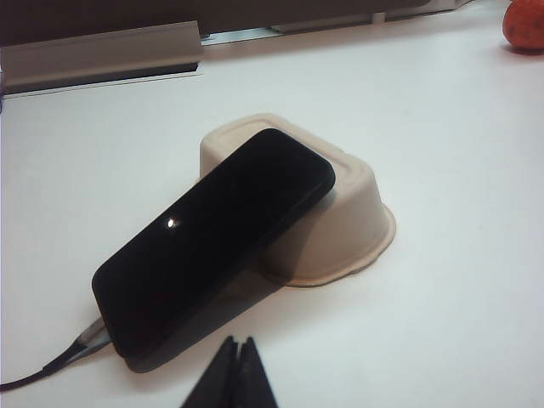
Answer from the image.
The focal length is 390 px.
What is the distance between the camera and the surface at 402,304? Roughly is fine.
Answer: 24 centimeters
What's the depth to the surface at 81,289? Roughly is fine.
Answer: 28 centimeters
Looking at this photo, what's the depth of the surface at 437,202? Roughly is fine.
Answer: 32 centimeters
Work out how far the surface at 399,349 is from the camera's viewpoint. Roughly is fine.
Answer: 22 centimeters
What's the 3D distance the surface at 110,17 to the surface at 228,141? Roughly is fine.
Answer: 53 centimeters
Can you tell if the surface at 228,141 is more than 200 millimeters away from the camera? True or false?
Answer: True
